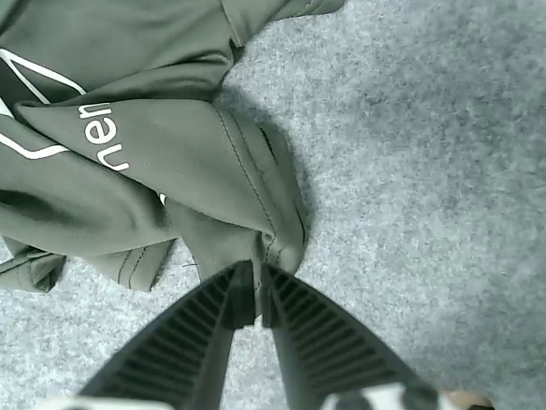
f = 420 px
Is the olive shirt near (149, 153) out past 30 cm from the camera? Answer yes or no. No
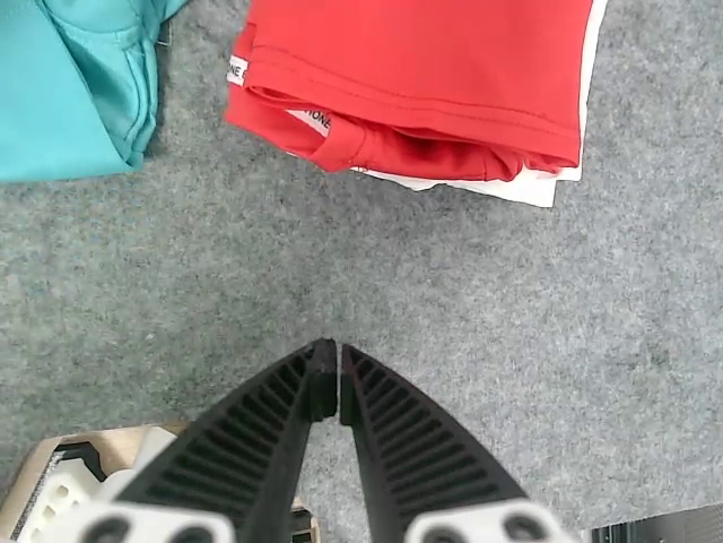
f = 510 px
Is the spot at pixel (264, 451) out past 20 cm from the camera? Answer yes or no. No
